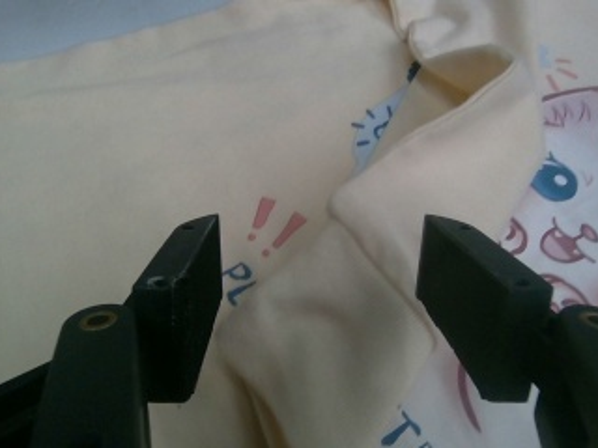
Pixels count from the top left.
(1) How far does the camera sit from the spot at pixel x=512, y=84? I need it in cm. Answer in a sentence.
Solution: From the viewpoint of this photo, the spot at pixel x=512, y=84 is 16.1 centimetres away.
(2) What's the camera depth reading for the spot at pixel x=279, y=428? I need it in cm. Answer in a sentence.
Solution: Seen from the camera, the spot at pixel x=279, y=428 lies at a depth of 9.5 centimetres.
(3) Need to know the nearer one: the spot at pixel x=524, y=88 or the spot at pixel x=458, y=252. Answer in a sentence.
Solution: Between the spot at pixel x=524, y=88 and the spot at pixel x=458, y=252, the lens is nearest to the spot at pixel x=458, y=252.
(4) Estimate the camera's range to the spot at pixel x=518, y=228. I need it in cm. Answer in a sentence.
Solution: From the lens, the spot at pixel x=518, y=228 is about 15.5 centimetres away.
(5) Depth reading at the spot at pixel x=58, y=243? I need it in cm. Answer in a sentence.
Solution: The depth of the spot at pixel x=58, y=243 is 13.9 centimetres.
